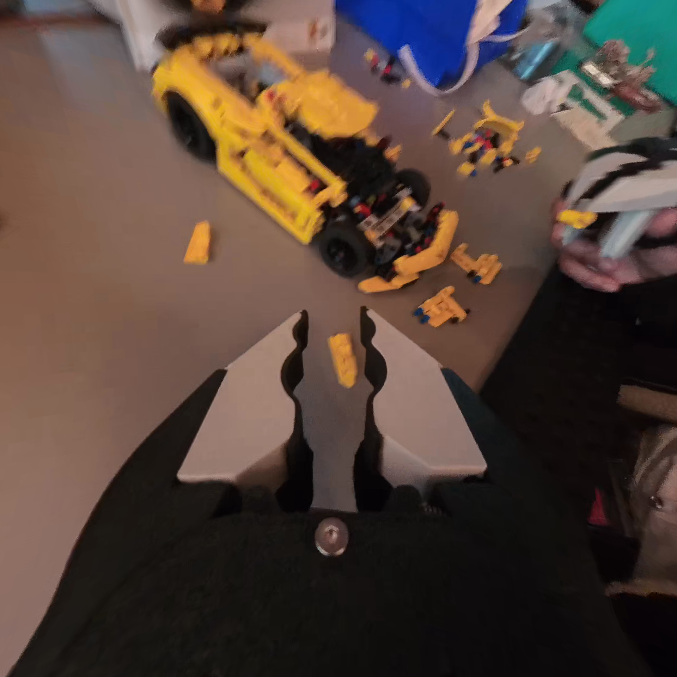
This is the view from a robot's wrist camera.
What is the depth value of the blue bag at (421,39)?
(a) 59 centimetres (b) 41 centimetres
(b)

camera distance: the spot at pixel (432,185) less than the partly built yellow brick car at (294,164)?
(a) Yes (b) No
(b)

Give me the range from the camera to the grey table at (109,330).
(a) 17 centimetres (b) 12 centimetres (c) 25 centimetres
(a)

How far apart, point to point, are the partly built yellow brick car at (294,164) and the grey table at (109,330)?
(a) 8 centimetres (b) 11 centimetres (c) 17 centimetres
(c)

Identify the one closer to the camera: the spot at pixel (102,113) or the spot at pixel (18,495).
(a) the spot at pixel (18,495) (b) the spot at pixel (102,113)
(a)

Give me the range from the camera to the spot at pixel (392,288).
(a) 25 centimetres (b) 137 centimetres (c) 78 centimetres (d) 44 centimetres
(a)

